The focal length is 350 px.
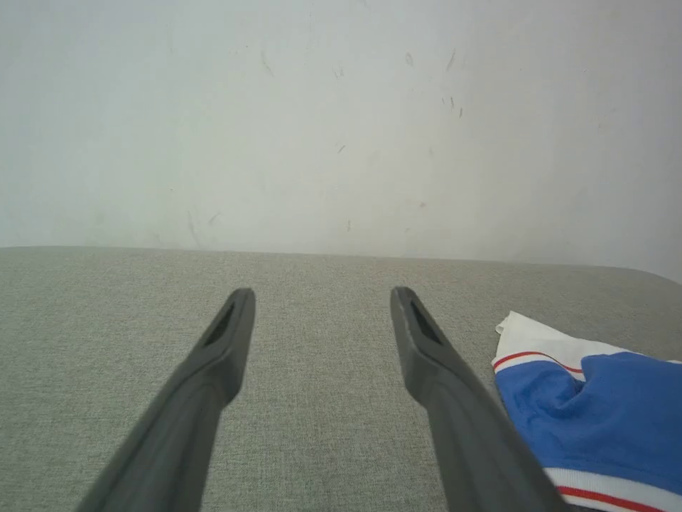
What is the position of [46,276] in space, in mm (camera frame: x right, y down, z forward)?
(-305, 22, 353)

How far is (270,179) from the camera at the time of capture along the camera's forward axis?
1.823 ft

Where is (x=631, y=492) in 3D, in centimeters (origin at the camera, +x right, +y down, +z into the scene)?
(15.3, 12.5, 18.1)

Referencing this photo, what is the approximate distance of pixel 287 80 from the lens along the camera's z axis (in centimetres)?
49.1

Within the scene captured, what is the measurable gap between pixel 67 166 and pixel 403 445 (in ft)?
1.912

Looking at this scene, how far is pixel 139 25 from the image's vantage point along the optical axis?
0.435 m

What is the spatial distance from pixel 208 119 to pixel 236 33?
4.79 inches

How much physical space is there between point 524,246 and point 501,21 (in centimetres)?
39.0

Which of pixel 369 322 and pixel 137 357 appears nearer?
pixel 137 357

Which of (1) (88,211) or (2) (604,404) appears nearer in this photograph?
(2) (604,404)

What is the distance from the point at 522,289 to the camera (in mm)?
436

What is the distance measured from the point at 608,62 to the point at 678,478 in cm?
60.5

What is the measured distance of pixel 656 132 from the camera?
602 millimetres

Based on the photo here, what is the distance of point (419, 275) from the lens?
1.429 feet

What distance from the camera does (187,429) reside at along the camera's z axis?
0.065 m

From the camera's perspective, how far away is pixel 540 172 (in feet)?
2.006

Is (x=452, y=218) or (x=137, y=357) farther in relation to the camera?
(x=452, y=218)
